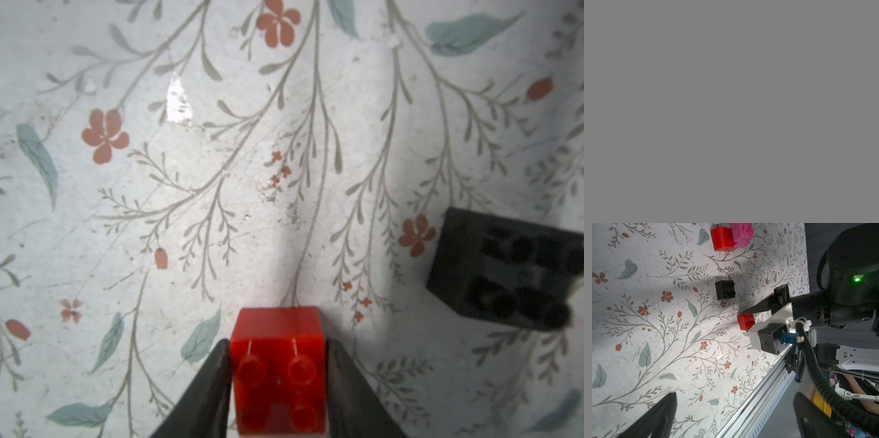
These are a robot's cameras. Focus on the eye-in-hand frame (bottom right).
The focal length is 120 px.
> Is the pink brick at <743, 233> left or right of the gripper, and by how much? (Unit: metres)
0.018 metres to the right
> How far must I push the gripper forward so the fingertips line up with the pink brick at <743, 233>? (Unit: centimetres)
19.1 centimetres
